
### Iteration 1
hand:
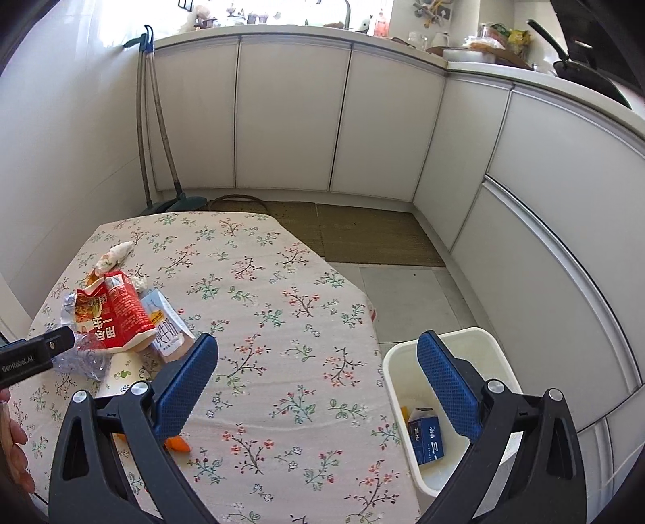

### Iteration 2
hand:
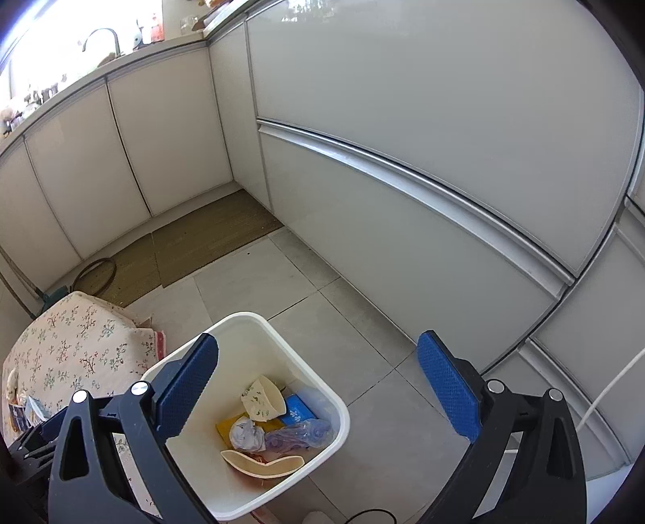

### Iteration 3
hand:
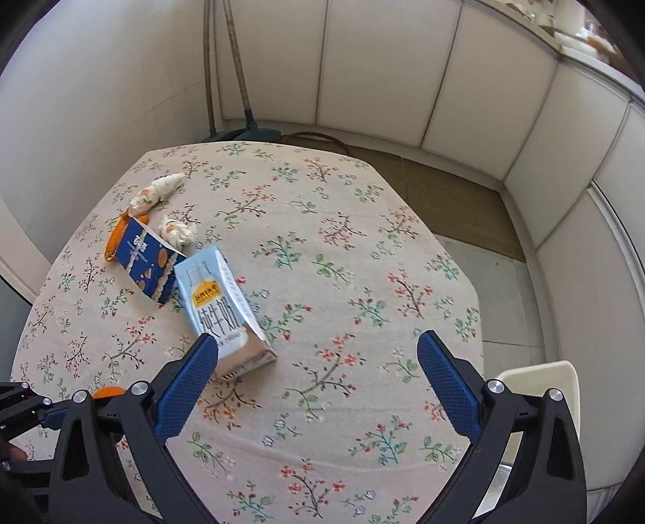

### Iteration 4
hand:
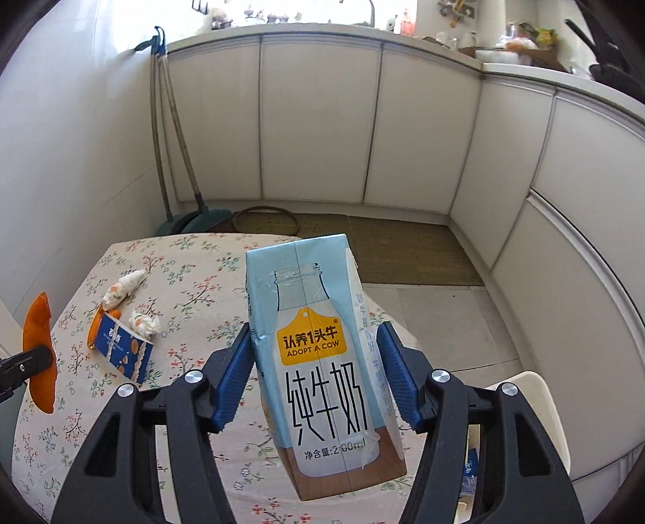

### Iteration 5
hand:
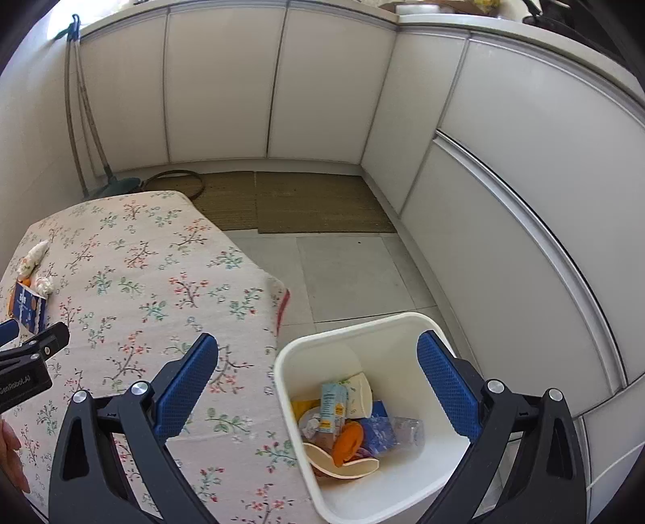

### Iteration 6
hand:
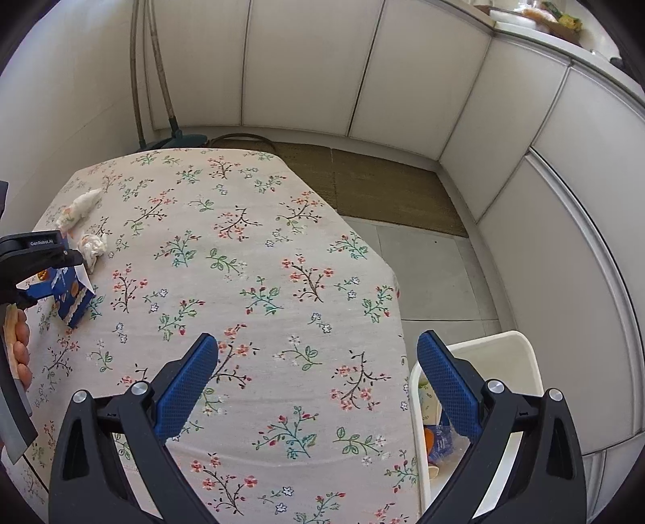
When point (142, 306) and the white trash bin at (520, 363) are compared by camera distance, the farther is the white trash bin at (520, 363).
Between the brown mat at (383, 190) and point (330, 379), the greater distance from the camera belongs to the brown mat at (383, 190).
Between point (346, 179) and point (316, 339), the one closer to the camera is point (316, 339).
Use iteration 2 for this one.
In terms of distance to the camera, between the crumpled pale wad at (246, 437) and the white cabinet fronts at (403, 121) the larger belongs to the crumpled pale wad.
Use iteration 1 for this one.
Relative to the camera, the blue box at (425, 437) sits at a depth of 387 mm.
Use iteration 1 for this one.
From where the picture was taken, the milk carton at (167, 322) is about 258 mm away.
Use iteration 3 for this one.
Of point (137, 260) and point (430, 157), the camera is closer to point (137, 260).
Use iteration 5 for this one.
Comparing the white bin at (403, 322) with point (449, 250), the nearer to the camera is the white bin at (403, 322).
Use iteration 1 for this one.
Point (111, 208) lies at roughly 615 mm from the camera.
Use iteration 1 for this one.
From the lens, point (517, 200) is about 477 mm away.
